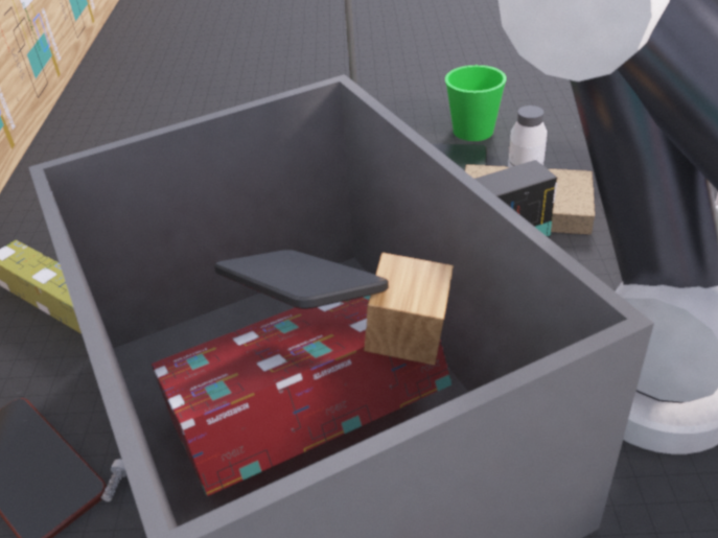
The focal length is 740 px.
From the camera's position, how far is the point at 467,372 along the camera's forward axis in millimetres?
669

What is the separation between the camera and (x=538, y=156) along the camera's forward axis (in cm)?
91.3

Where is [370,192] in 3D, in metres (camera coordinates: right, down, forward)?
(0.011, -0.075, 0.730)

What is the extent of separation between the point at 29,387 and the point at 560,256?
1.743ft

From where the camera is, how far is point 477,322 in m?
0.617

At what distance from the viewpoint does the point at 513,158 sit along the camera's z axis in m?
0.923

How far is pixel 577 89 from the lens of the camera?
517 mm

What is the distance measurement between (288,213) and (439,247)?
19.6 cm

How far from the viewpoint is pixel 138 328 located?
0.753 meters

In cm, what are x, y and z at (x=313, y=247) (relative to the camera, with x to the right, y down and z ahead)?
(-5.0, -2.4, 80.3)

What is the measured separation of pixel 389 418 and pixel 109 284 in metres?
0.297

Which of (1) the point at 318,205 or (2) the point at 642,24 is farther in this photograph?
(1) the point at 318,205

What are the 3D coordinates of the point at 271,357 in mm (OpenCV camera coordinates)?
(-70, 71, 591)

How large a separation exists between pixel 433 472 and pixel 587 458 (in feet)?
0.455

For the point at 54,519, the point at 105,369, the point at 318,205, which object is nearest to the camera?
the point at 105,369

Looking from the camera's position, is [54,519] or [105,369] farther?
[54,519]

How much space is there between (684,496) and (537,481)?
188 millimetres

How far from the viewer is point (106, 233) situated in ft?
2.212

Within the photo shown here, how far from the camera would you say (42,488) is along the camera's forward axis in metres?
0.622

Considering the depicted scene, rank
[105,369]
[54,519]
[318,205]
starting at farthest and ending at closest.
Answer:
[318,205] → [54,519] → [105,369]

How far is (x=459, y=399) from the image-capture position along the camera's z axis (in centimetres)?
39.9

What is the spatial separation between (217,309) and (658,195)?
45.8cm
